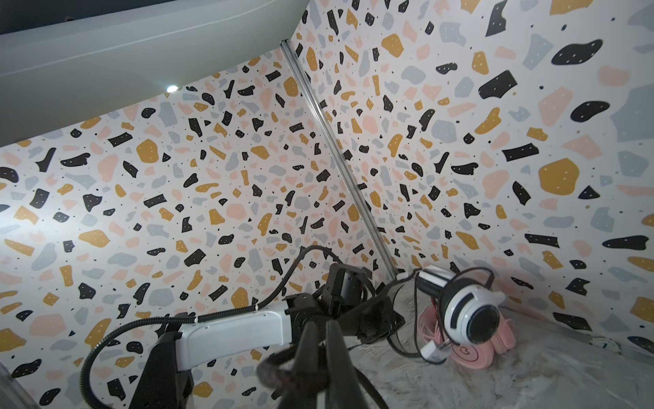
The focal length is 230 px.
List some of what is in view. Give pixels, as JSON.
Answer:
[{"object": "pink headphones", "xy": [473, 352]}]

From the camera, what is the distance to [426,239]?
0.747 metres

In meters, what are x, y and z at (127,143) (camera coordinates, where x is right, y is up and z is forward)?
(-0.558, 0.159, 0.657)

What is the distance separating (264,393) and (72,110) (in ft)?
3.025

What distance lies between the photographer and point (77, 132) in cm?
61.4

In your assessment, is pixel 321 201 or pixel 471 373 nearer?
pixel 471 373

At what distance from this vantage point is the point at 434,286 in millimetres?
419

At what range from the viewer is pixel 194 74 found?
2.288 feet

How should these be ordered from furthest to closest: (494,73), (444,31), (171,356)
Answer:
(444,31)
(494,73)
(171,356)

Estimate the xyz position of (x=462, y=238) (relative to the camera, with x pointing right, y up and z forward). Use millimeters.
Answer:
(388, -94, 634)

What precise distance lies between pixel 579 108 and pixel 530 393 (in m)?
0.480

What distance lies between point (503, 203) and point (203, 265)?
81.5cm

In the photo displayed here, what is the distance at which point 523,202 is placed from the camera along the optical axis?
0.473 m

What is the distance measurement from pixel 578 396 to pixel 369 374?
0.411m

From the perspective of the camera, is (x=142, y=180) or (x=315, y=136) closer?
(x=142, y=180)

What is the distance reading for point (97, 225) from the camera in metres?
0.615

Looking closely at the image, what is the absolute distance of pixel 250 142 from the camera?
78.9 cm

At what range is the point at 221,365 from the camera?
0.708 metres
